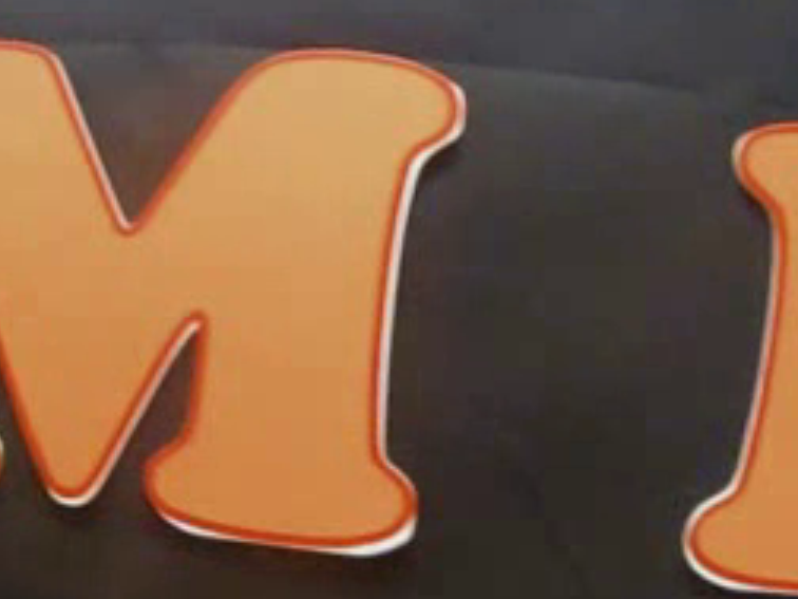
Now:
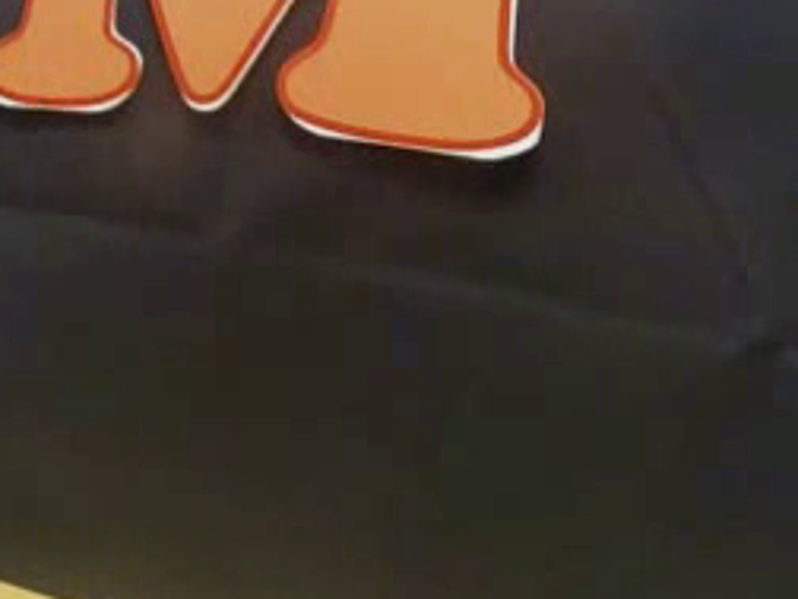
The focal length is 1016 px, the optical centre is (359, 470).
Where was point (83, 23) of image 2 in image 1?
out of view
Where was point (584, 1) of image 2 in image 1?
[450, 373]
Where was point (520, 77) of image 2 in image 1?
[391, 471]
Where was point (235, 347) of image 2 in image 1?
out of view
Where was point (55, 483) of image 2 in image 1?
out of view
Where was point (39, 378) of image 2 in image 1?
out of view
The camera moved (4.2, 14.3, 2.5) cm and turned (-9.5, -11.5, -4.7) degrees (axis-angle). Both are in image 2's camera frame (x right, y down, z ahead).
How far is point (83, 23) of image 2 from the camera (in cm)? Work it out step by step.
In image 1: out of view, so can't triangulate
Depth ≈ 53.7 cm
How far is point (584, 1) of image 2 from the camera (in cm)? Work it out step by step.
In image 1: (450, 373)
Lens distortion: too large to triangulate
Depth ≈ 46.4 cm
